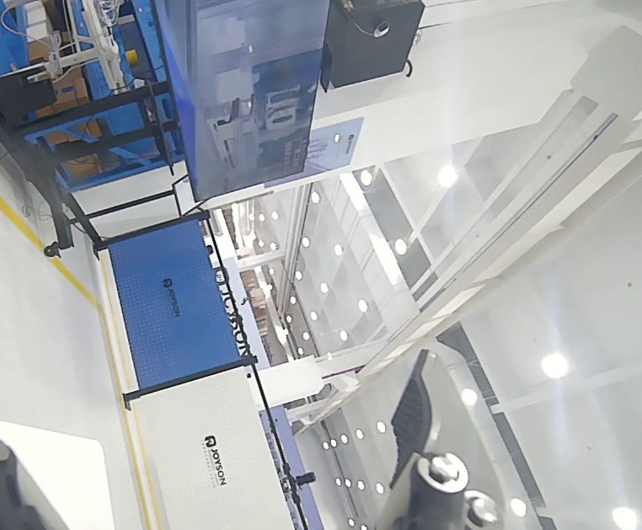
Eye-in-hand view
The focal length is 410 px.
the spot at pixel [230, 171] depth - 289 cm
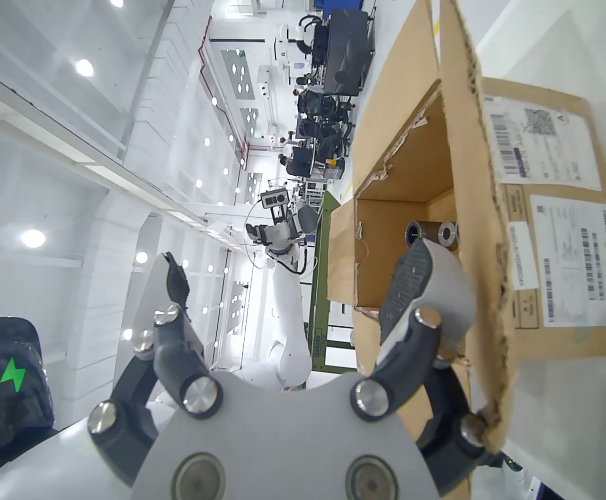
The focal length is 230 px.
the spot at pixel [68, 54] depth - 279 cm
